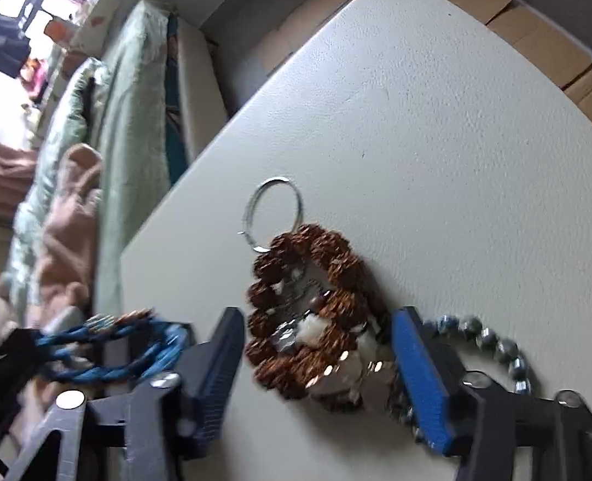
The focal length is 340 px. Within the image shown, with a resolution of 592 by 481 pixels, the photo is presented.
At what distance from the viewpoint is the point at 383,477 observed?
5.15 inches

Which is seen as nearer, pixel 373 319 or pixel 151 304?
pixel 373 319

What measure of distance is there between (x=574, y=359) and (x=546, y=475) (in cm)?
6.5

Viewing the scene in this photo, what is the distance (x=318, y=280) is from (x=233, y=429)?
0.129m

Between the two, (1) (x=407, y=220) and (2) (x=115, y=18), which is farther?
(2) (x=115, y=18)

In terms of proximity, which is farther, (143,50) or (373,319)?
(143,50)

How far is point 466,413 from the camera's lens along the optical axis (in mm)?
66

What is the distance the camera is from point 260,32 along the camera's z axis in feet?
3.763

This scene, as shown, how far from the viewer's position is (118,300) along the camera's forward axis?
0.386 metres

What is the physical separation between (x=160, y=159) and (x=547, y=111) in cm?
62.3

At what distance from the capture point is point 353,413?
15.2 centimetres

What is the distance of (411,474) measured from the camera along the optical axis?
4.82 inches

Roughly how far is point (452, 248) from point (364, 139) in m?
0.080

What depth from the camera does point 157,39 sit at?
891 millimetres

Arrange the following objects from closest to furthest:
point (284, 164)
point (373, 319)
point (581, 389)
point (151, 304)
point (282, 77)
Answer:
point (581, 389)
point (373, 319)
point (284, 164)
point (282, 77)
point (151, 304)

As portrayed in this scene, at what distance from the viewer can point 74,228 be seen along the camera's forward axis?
0.479 m

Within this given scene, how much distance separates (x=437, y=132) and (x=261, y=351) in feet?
0.462

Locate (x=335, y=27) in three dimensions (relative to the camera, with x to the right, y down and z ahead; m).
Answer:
(0.027, -0.156, 0.212)

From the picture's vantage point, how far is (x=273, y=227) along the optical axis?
215 millimetres

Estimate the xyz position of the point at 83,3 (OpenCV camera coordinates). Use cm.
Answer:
(-141.3, -150.5, 144.9)

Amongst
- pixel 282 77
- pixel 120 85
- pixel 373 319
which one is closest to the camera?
pixel 373 319

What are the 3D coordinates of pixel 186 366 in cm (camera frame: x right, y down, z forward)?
(-3.0, 3.4, 8.4)

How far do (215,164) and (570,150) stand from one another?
0.839 ft
